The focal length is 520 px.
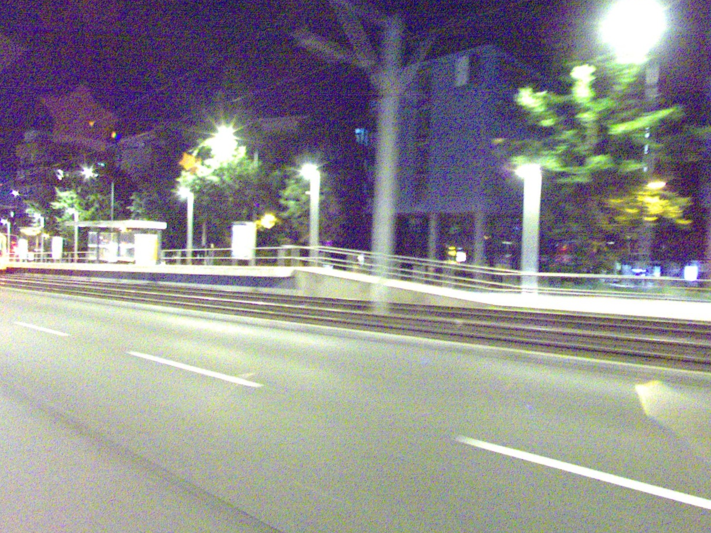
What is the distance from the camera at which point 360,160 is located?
77186 millimetres

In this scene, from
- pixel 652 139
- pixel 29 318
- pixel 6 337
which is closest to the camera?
pixel 6 337

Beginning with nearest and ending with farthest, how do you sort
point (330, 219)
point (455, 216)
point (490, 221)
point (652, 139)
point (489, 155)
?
point (652, 139), point (330, 219), point (489, 155), point (455, 216), point (490, 221)

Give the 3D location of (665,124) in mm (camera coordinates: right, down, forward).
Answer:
(15032, -6694, 24965)

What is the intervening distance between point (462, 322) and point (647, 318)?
15.3 ft

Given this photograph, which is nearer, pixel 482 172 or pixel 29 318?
pixel 29 318

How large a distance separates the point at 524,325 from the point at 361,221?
6772cm

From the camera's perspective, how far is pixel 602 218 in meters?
24.8

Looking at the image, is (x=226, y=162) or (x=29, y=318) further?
(x=226, y=162)

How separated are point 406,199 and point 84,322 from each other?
134 feet

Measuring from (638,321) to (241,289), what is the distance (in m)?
17.0

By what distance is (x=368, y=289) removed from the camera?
18.8 meters

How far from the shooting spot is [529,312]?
523 inches

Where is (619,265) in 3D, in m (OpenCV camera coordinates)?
(12.71, -0.05, 24.96)

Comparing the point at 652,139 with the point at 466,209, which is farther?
the point at 466,209

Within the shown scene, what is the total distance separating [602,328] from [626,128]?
15329mm

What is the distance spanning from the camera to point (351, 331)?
1045 centimetres

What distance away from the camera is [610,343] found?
8.71 m

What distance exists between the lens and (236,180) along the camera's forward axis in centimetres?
4327

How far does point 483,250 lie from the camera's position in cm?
4588

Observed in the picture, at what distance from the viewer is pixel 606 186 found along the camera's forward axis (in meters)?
27.4

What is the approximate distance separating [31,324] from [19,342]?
9.87 feet

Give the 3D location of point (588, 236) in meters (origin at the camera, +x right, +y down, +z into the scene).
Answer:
(11.55, -1.43, 25.68)
